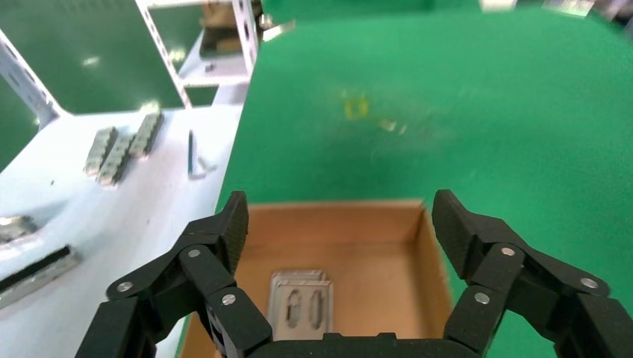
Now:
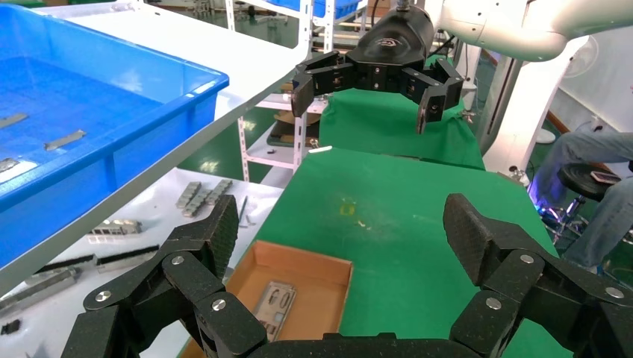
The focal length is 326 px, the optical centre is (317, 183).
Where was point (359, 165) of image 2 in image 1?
[347, 39]
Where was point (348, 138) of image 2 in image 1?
[306, 19]
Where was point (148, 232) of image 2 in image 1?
[49, 227]
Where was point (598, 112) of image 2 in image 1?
out of view
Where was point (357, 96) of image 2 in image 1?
out of view
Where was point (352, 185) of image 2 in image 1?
[349, 69]
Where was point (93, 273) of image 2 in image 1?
out of view
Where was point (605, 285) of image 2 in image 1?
on the gripper
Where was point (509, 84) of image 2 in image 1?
out of view
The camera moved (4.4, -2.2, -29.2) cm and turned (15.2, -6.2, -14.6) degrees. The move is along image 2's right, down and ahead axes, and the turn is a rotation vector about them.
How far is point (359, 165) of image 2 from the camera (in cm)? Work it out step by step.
In image 1: (347, 39)
Lens distortion: small
Corrected for the turn = (347, 39) rotated by (-15.2, 6.2, 14.6) degrees = (403, 146)
Parallax in x = 403 - 359 = 44 px
Pixels from centre = 403 - 317 = 86 px
Depth = (focal length * move right - pixels from centre * move ahead) / parallax = (326 * 4.4 - 86 * (-29.2)) / 44 = (1434.4 - (-2511.2)) / 44 = 3945.6 / 44 = 89.7 cm
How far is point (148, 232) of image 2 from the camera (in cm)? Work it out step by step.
In image 1: (49, 227)
Lens distortion: small
Corrected for the turn = (49, 227) rotated by (-15.2, 6.2, 14.6) degrees = (81, 247)
Parallax in x = 81 - 148 = -67 px
Pixels from centre = 81 - 317 = -236 px
Depth = (focal length * move right - pixels from centre * move ahead) / parallax = (326 * 4.4 - (-236) * (-29.2)) / (-67) = (1434.4 - 6891.2) / (-67) = -5456.8 / (-67) = 81.4 cm
